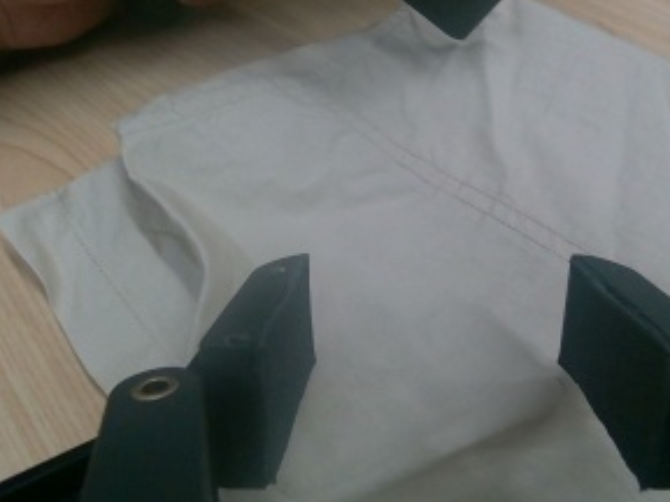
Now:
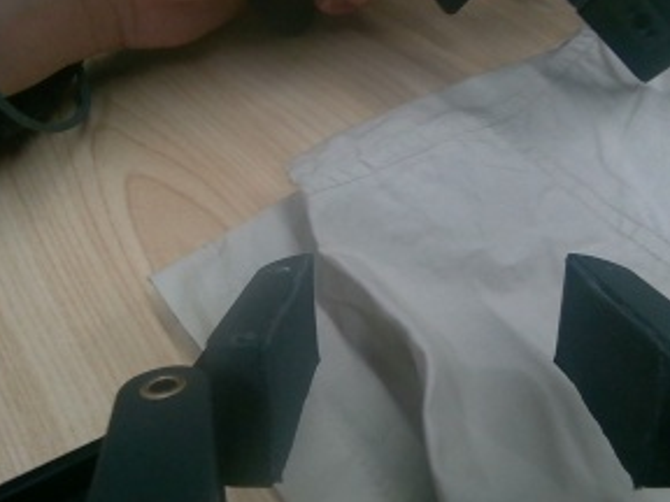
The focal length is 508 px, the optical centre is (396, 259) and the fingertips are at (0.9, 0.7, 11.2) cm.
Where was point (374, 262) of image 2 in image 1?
[181, 192]
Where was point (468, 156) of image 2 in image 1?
[273, 108]
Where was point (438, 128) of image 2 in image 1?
[250, 86]
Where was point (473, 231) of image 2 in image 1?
[269, 164]
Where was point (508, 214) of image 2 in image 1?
[304, 152]
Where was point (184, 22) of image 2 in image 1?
[60, 23]
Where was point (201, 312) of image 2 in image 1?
[39, 245]
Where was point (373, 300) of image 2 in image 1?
[181, 224]
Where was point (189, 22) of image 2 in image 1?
[64, 22]
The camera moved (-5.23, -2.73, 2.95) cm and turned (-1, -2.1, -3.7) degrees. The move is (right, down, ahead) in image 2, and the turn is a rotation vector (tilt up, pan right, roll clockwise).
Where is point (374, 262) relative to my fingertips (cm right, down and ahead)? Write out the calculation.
In image 1: (181, 192)
Lens distortion: small
With the camera's turn undone = (181, 192) rotated by (1, 2.1, 3.7) degrees = (207, 171)
Disparity in x = 207 - 374 = -167 px
Pixels from centre = 207 - 396 = -189 px
Depth = (focal length · move right - pixels from centre · move ahead) / disparity = (508 · (-5.23) - (-189) · 2.95) / (-167) = (-2656.84 - (-557.55)) / (-167) = -2099.29 / (-167) = 12.6 cm
Right of the camera = (x - centre x) · depth / focal length = (374 - 396) · 12.6 / 508 = -0.5 cm
Down from the camera = (y - centre y) · depth / focal length = (262 - 259) · 12.6 / 508 = 0.1 cm
Offset = (right, down, depth) - fingertips = (-0.5, 0.1, 12.6) - (0.9, 0.7, 11.2) = (-1.4, -0.6, 1.4) cm
Between the fingers? maybe
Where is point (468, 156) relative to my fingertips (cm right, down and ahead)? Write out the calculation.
In image 1: (273, 108)
Lens distortion: small
With the camera's turn undone = (273, 108) rotated by (1, 2.1, 3.7) degrees = (302, 93)
Disparity in x = 302 - 468 = -166 px
Pixels from centre = 302 - 396 = -94 px
Depth = (focal length · move right - pixels from centre · move ahead) / disparity = (508 · (-5.23) - (-94) · 2.95) / (-166) = (-2656.84 - (-277.3)) / (-166) = -2379.54 / (-166) = 14.3 cm
Right of the camera = (x - centre x) · depth / focal length = (468 - 396) · 14.3 / 508 = 2.0 cm
Down from the camera = (y - centre y) · depth / focal length = (156 - 259) · 14.3 / 508 = -2.9 cm
Offset = (right, down, depth) - fingertips = (2.0, -2.9, 14.3) - (0.9, 0.7, 11.2) = (1.1, -3.6, 3.1) cm
Between the fingers? no
